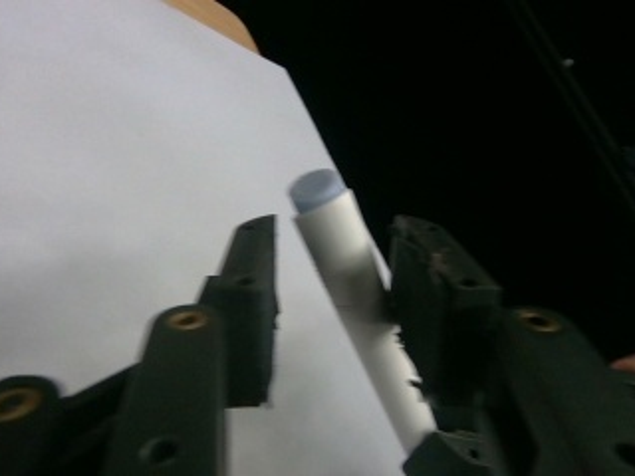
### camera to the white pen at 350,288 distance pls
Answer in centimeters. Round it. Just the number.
9

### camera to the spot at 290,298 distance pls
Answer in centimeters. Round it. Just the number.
31

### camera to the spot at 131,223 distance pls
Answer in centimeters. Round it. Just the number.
22

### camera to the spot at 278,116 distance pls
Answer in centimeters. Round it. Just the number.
45

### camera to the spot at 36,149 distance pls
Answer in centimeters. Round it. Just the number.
19

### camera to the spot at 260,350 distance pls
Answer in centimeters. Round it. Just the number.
8

